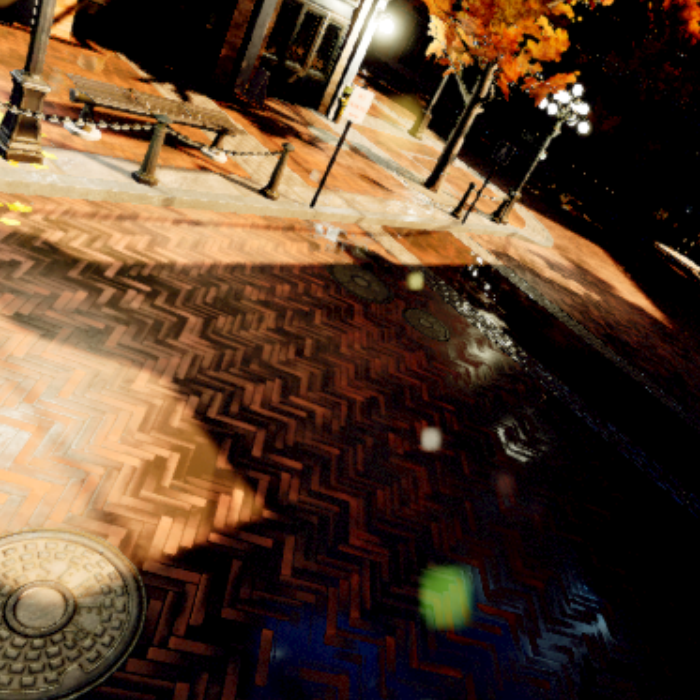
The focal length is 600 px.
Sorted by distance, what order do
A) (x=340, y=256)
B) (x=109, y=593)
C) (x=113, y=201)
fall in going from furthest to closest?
(x=340, y=256), (x=113, y=201), (x=109, y=593)

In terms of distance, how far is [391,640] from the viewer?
4104 millimetres

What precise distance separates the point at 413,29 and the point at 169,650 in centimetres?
4119

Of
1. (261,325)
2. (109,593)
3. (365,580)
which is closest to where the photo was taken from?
(109,593)

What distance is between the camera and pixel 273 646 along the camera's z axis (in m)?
3.76

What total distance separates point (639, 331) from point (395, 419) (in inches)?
386

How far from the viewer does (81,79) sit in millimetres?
8076

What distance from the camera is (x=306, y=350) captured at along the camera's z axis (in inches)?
261

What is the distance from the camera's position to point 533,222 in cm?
1806

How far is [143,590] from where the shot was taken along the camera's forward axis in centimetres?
372

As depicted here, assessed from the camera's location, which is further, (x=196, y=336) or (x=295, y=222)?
(x=295, y=222)

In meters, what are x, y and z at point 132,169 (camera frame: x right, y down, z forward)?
(-2.69, -2.27, 7.99)

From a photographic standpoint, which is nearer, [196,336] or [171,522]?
[171,522]

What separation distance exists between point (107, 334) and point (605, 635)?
5.02 m

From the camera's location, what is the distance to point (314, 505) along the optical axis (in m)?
4.83

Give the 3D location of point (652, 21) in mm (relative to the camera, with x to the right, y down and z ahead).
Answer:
(13128, -14190, 24543)

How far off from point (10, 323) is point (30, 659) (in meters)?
2.77

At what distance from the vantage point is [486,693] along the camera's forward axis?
4.07m

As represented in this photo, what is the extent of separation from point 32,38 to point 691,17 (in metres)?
26.5

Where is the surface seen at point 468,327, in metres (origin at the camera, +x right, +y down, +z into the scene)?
(1.87, -0.34, 9.13)

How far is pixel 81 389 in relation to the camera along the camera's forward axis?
15.8ft

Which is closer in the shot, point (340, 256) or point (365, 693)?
point (365, 693)

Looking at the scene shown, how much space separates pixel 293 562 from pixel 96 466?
58.6 inches
